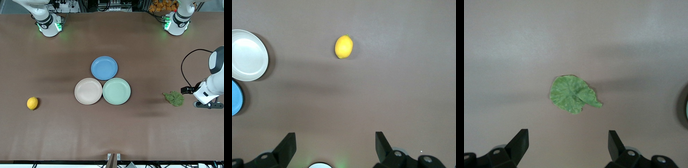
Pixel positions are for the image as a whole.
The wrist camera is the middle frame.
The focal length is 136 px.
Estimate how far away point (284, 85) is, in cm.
58.9
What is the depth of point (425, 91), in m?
0.589
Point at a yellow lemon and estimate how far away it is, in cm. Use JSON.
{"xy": [344, 46], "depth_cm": 49.2}
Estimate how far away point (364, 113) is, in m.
0.620
